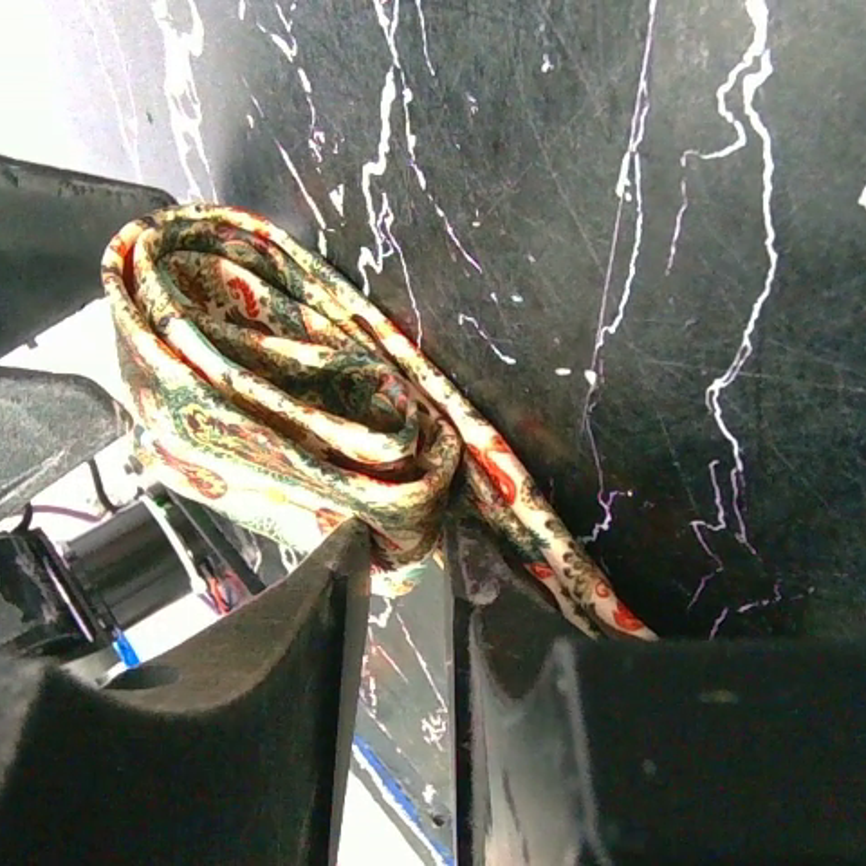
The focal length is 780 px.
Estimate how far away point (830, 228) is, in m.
0.071
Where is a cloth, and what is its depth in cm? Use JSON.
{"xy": [311, 428], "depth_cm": 13.0}
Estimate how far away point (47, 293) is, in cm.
19.9
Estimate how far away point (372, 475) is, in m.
0.131
